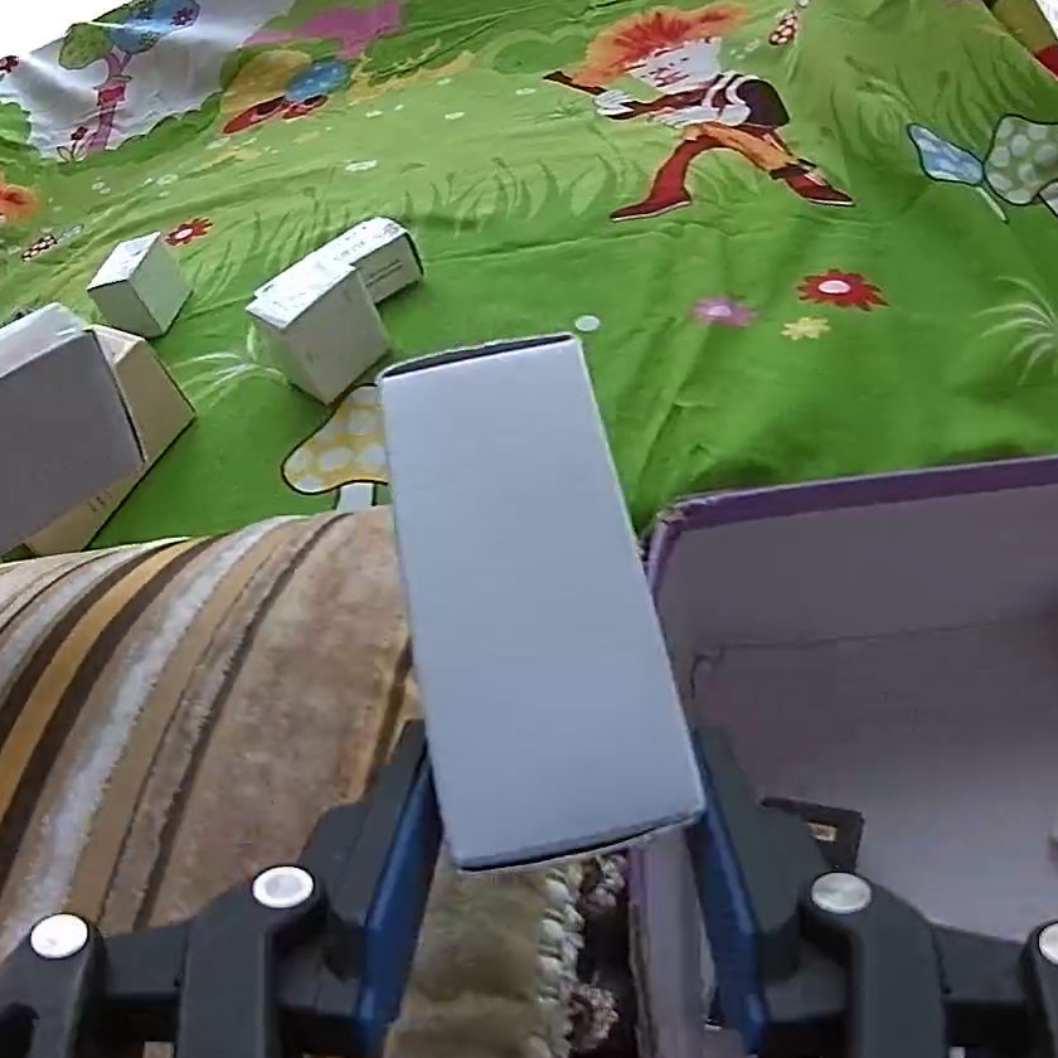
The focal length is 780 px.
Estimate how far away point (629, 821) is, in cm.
10.0
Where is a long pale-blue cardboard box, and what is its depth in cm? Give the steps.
Location: (524, 602)
Opposite edges: (409, 625), (646, 576)
Apparent size = √((646 − 409)² + (625 − 576)²) = 242 px
Physical size ≈ 3.5 cm
Depth = focal length × physical size / apparent size = 780 × 3.5 / 242 = 11.3 cm
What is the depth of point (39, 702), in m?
0.146
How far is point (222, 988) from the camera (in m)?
0.060
